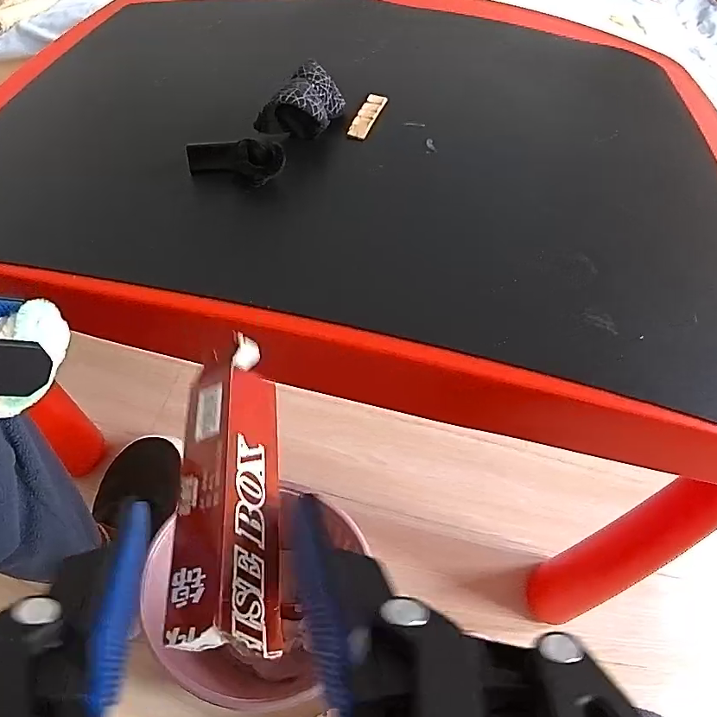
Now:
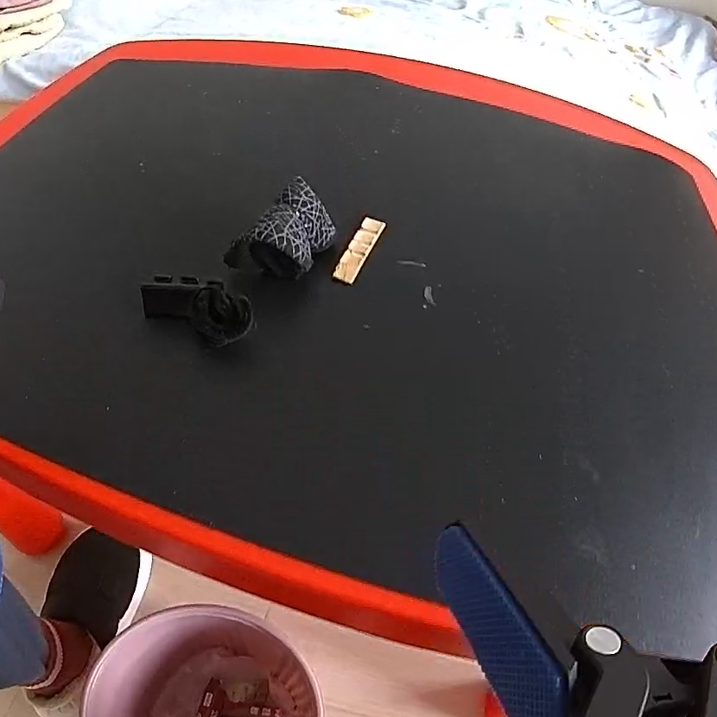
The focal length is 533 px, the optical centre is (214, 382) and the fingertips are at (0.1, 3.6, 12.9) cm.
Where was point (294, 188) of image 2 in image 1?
[307, 66]
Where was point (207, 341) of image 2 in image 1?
[247, 181]
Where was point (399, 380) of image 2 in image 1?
[414, 203]
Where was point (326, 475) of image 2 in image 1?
[360, 272]
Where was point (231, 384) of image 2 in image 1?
[271, 216]
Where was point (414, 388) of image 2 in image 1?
[427, 208]
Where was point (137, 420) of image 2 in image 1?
[191, 247]
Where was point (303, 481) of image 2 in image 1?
[341, 277]
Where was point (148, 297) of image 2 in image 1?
[192, 154]
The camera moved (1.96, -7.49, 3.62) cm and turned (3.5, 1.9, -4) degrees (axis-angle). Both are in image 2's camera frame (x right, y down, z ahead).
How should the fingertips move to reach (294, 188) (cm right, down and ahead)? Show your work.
Same point in image 1: (307, 66)
Lens distortion: too large to triangulate
Depth ≈ 27.2 cm
Right of the camera ≈ 4.3 cm
Down from the camera ≈ -10.4 cm
Offset = (right, down, depth) − fingertips = (4.3, -10.4, 27.2) − (0.1, 3.6, 12.9) = (4.2, -14.0, 14.3) cm
Between the fingers? no
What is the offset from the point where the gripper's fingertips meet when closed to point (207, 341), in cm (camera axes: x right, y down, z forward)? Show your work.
Same point in image 1: (247, 181)
Lens distortion: too large to triangulate
Depth ≈ 26.6 cm
Right of the camera = (x − centre x) × depth / focal length = (207 − 214) × 26.6 / 533 = -0.3 cm
Down from the camera = (y − centre y) × depth / focal length = (341 − 382) × 26.6 / 533 = -2.0 cm
Offset = (right, down, depth) − fingertips = (-0.3, -2.0, 26.6) − (0.1, 3.6, 12.9) = (-0.4, -5.6, 13.7) cm
Between the fingers? no
